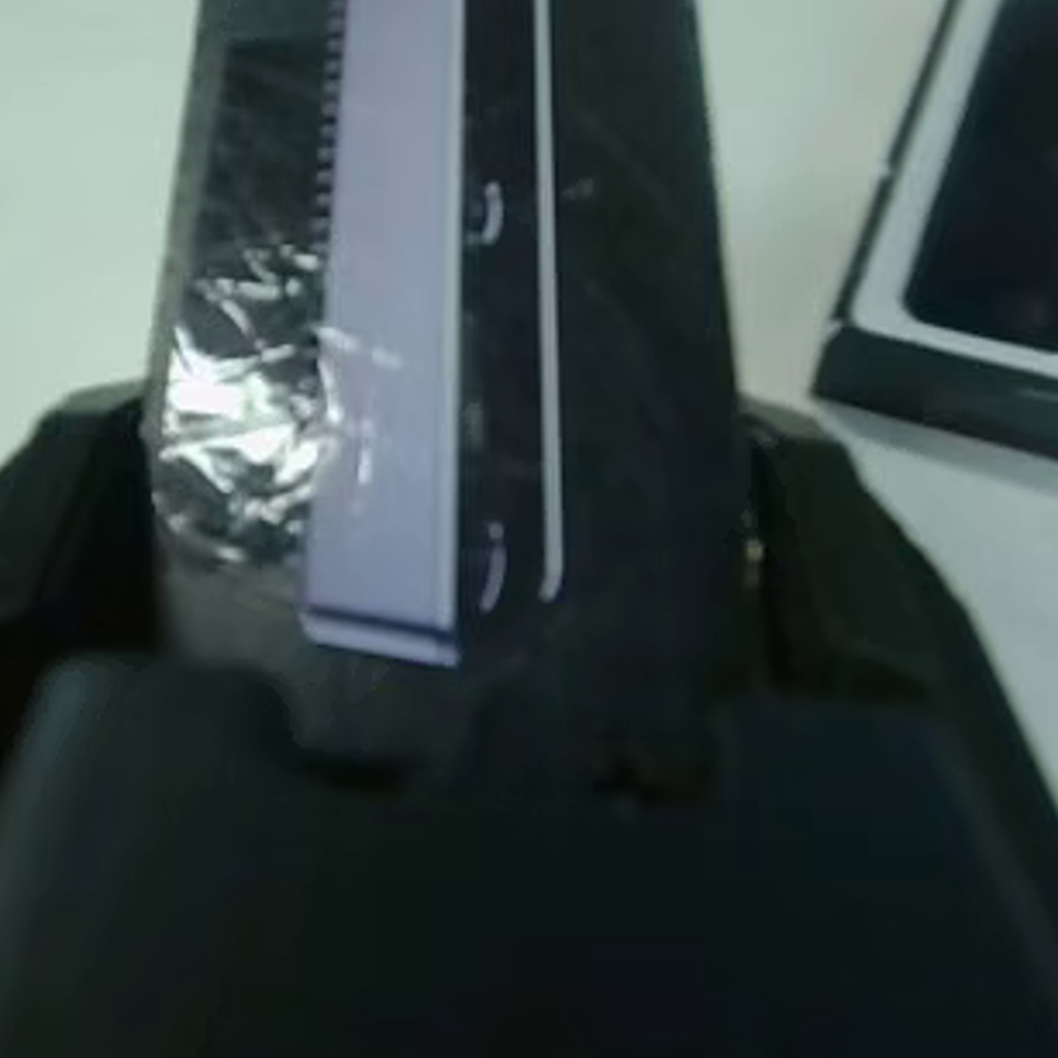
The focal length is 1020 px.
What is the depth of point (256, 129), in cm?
10.6
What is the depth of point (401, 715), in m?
0.08
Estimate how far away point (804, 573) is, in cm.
8.5
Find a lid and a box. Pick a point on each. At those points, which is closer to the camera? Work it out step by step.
Lid: pixel (432, 253), depth ≈ 9.7 cm
Box: pixel (932, 149), depth ≈ 19.6 cm
Depths: 9.7 < 19.6
Answer: lid
